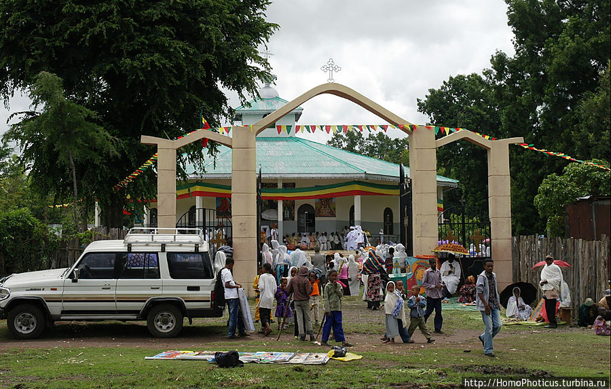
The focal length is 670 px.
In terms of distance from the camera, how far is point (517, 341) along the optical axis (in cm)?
1323

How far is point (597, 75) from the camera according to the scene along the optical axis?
33625 mm

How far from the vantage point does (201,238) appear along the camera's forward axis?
554 inches

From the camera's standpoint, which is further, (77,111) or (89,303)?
(77,111)

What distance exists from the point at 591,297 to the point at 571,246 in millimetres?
1330

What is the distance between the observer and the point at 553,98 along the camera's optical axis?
35.4 m

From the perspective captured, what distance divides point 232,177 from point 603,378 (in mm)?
12615

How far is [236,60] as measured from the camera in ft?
83.9

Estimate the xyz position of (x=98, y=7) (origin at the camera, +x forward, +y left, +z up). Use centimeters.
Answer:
(2277, 704, 636)

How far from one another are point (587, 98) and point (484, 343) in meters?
24.1

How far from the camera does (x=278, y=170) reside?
36844mm

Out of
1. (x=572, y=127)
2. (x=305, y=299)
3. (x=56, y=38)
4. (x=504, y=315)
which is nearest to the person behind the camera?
(x=305, y=299)

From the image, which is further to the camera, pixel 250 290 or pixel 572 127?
pixel 572 127

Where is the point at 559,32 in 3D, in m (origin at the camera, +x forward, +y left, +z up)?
(36.84, -13.97, 8.88)

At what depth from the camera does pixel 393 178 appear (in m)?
37.1

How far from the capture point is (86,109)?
20016 millimetres

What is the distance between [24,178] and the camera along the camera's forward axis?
53688mm

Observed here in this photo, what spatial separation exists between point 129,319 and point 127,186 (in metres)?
11.7

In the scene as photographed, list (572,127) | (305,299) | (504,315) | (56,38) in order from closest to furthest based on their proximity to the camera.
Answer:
(305,299)
(504,315)
(56,38)
(572,127)

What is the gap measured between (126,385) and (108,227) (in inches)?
654

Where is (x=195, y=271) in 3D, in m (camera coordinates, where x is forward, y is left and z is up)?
(13.61, 2.24, -1.57)

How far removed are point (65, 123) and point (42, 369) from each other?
419 inches

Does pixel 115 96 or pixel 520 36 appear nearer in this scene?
pixel 115 96
